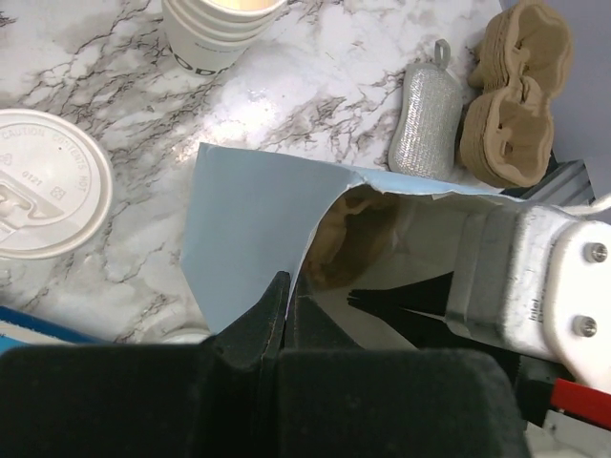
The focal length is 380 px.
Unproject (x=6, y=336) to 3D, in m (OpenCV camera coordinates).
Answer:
(-0.230, 0.078, 0.282)

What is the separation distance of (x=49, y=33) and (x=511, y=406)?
0.41 metres

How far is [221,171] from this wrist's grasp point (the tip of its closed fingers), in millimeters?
138

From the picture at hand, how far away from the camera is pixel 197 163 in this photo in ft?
1.09

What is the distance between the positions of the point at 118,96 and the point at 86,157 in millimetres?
139

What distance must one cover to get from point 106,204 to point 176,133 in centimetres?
14.3

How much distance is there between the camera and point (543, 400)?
9.7 cm

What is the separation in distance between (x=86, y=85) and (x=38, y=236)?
17.6cm

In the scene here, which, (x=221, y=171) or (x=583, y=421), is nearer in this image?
(x=583, y=421)

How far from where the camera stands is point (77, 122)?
12.66 inches

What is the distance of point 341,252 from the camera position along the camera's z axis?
0.30 m

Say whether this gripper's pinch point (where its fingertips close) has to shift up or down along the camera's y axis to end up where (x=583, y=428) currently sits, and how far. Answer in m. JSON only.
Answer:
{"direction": "down", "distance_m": 0.031}

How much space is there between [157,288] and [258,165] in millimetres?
210

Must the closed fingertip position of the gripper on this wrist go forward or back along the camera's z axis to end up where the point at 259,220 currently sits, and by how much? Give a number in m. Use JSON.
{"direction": "forward", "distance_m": 0.035}

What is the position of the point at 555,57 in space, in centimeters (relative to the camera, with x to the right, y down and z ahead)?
(30.4, -21.6, 45.4)

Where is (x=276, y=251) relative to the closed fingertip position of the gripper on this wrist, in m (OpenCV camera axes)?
(-0.007, -0.011, 0.011)

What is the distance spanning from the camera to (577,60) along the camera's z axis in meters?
0.52

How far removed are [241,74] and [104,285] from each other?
0.24 metres

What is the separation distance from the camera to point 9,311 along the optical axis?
0.29m

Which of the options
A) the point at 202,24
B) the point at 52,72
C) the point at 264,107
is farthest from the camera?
the point at 264,107

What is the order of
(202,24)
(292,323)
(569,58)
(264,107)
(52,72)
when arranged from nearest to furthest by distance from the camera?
(292,323) → (202,24) → (52,72) → (264,107) → (569,58)

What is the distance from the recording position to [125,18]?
333 millimetres

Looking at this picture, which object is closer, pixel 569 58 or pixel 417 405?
pixel 417 405

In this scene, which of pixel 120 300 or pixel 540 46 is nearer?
pixel 120 300

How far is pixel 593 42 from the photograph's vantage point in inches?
19.42

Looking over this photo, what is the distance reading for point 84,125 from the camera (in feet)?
1.06

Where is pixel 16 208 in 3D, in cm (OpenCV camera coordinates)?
(-16.7, -1.4, 21.2)
